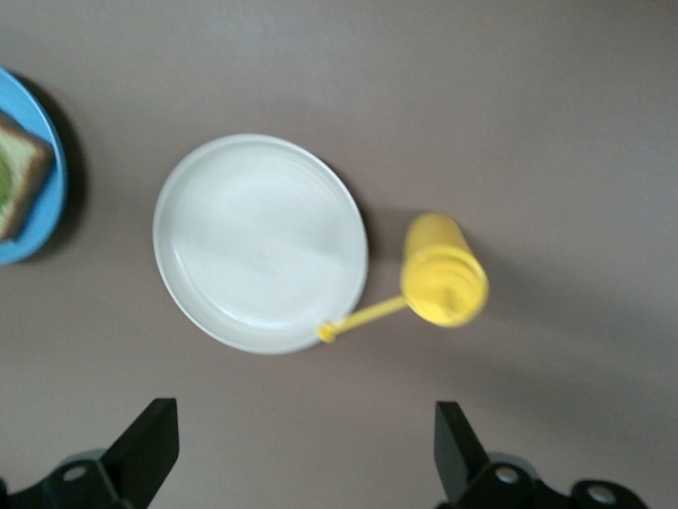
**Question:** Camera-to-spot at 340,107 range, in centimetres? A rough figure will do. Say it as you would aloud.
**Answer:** Thirty-eight centimetres.

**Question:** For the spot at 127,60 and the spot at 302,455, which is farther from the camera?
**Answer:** The spot at 302,455.

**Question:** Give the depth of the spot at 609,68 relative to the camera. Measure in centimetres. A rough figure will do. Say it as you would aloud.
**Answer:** Thirty-four centimetres.

